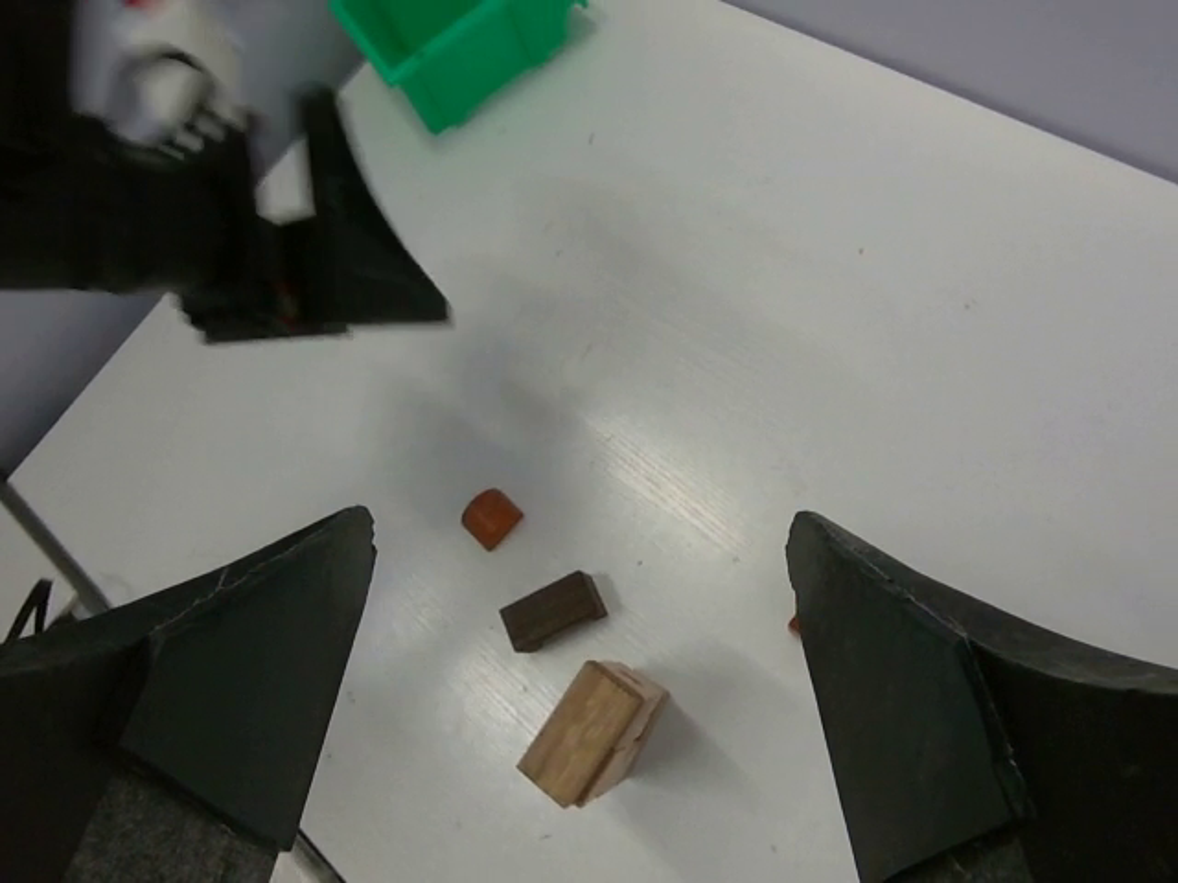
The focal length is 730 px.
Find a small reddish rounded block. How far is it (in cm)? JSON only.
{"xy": [490, 517], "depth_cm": 50.5}
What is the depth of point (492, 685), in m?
0.48
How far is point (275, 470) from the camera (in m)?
0.57
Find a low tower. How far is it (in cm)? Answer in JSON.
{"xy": [593, 731], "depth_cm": 33.0}
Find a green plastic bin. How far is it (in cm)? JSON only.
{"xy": [461, 46], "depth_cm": 56.6}
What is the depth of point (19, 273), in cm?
24.8
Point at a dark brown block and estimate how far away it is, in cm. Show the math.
Location: (553, 609)
Opposite edges: (508, 634), (597, 590)
Apparent size = √((597 − 508)² + (634 − 590)²) = 99 px
Actual size ≈ 6.3 cm
Distance from the camera = focal length × actual size / apparent size = 730 × 6.3 / 99 = 46.5 cm
